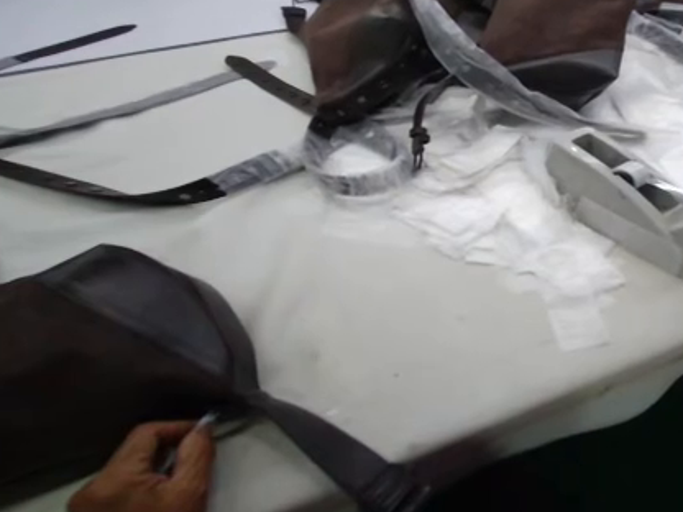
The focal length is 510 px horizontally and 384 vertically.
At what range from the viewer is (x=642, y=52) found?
2.340 feet

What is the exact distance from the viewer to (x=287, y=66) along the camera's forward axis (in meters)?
0.879

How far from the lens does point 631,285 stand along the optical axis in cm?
47.3

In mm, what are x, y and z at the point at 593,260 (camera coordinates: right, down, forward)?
(248, 13, 488)

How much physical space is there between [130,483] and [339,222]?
0.324 meters

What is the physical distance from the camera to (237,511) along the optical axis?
1.491 ft

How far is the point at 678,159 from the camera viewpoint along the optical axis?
54.2 cm

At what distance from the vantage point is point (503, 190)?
1.890 feet

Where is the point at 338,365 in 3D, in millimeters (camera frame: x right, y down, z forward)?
(3, 122, 503)

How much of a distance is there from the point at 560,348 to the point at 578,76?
42.4cm

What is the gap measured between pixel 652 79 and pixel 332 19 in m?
0.503

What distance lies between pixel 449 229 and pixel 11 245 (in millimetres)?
485

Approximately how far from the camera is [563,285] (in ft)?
1.587

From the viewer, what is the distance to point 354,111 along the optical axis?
67.9cm

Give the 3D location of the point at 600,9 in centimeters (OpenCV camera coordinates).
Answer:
(32.8, -42.7, 55.4)

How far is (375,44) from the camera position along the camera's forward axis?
60.9 centimetres
